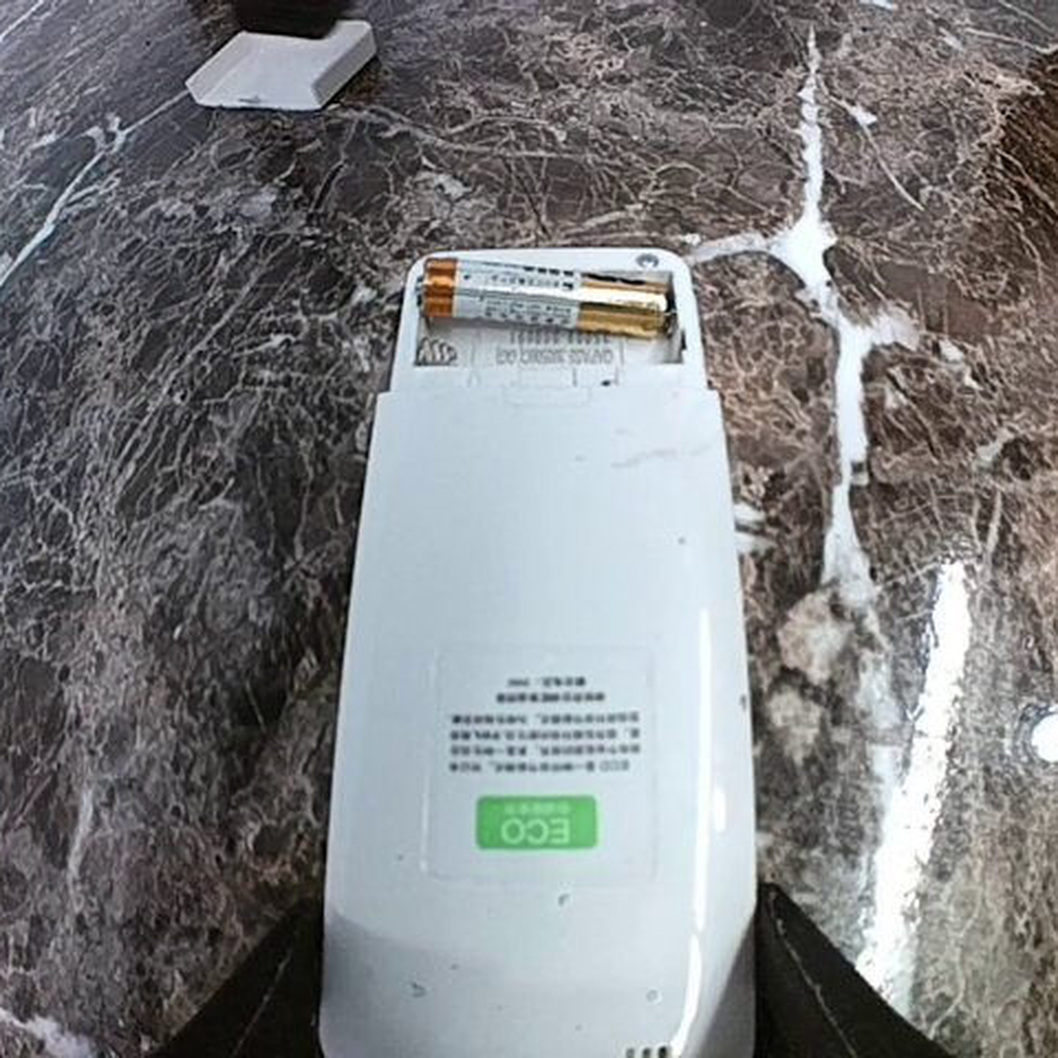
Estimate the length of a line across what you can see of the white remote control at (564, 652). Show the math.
Real size ~ 5.4 cm
Endpoints: (344, 652), (746, 652)
Size in the image = 746 - 344 = 402 px
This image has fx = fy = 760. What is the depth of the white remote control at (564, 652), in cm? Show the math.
Depth = focal length * real size / size in the image = 760 * 5.4 / 402 = 10.2 cm
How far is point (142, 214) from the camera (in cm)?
18.4
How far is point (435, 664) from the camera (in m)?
0.098
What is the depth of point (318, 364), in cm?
14.8
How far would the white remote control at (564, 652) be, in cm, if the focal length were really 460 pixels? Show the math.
Depth = focal length * real size / size in the image = 460 * 5.4 / 402 = 6.2 cm
